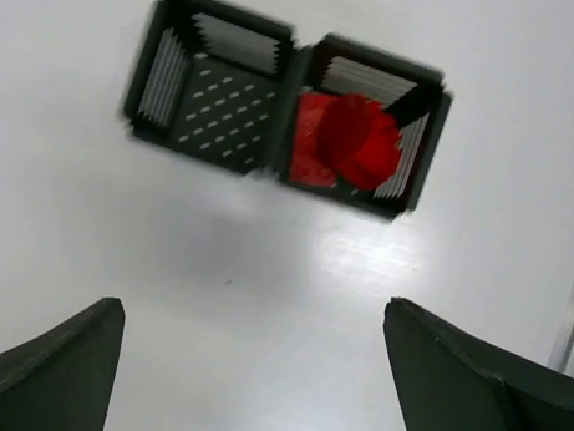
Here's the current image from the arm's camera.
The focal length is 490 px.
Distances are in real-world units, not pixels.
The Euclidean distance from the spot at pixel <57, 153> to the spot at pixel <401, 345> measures 32.3 cm.
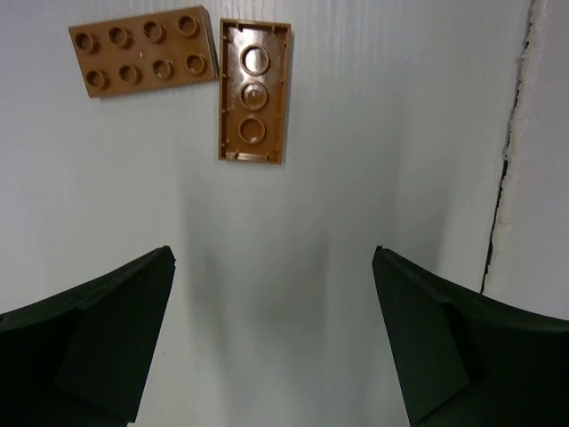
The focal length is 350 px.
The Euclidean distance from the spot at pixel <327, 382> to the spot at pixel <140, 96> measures 20.8 cm.
